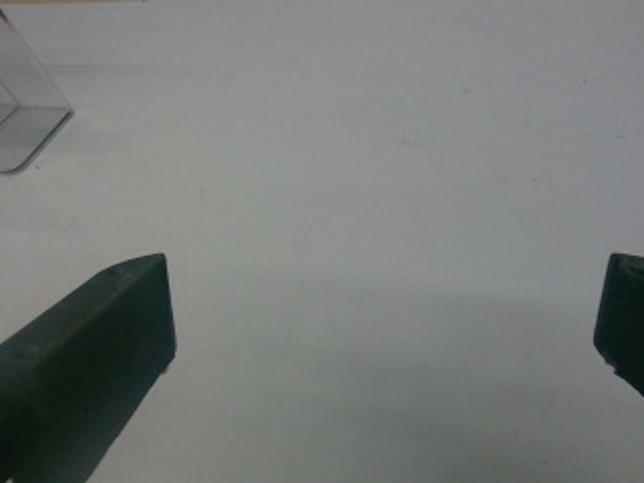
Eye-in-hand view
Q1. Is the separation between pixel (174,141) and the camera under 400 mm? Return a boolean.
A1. True

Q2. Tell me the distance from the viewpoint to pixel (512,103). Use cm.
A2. 22.2 cm.

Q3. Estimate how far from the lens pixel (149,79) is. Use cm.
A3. I'd estimate 28.8 cm.

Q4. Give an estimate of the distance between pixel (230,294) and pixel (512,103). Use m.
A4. Somewhere around 0.170 m.

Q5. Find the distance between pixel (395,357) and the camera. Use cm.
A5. That's 15.1 cm.

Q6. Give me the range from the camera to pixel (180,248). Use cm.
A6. It's 19.7 cm away.

